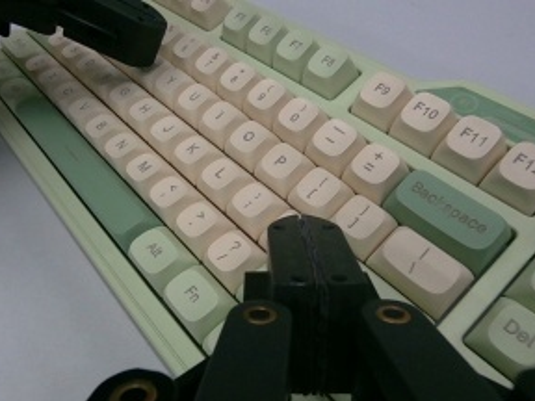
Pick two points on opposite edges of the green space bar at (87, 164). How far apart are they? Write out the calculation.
Real size ≈ 1.6 cm
Opposite edges: (68, 180), (98, 156)
Size in pixels = √((98 − 68)² + (180 − 156)²) = 38 px
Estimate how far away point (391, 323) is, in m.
0.065
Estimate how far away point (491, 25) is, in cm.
21.5
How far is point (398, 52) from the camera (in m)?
0.217
